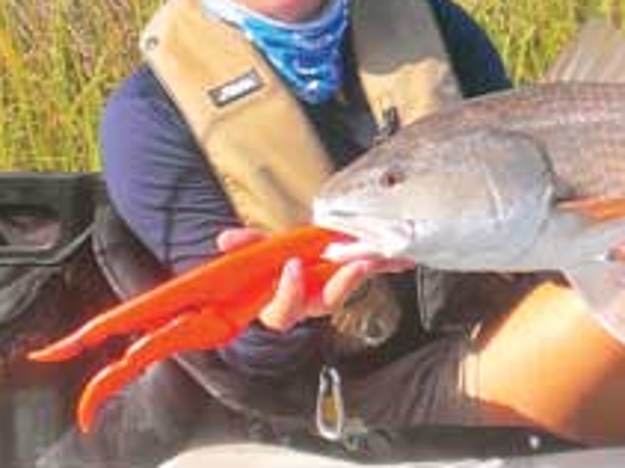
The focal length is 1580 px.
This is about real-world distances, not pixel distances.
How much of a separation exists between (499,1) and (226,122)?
2.73 m

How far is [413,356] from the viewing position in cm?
301

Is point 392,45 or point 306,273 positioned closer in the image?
point 306,273

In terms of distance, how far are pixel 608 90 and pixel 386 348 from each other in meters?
0.85

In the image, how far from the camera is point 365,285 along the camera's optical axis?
8.98 feet

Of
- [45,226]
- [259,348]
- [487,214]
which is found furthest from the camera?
[45,226]

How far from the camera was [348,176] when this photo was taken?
228cm

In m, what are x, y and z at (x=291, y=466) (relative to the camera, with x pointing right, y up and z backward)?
(-0.03, -0.40, -2.75)

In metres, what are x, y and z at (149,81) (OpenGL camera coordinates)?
(-0.30, 0.29, -2.96)

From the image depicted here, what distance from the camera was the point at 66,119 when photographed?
523 centimetres

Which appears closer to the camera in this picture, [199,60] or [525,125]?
[525,125]

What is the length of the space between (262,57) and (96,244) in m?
0.46

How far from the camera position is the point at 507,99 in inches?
92.9

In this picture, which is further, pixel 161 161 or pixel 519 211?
pixel 161 161

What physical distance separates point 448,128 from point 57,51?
320 cm

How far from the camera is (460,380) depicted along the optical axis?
9.60 feet

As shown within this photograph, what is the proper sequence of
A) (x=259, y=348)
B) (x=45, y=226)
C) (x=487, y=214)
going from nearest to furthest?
(x=487, y=214)
(x=259, y=348)
(x=45, y=226)

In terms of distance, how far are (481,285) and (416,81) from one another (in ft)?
1.40

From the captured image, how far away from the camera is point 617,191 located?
2301mm

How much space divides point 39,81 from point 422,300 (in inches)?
105

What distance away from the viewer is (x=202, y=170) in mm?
2889

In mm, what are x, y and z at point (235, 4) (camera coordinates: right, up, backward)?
(-142, 426, -2927)

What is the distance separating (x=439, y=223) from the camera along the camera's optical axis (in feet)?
7.20
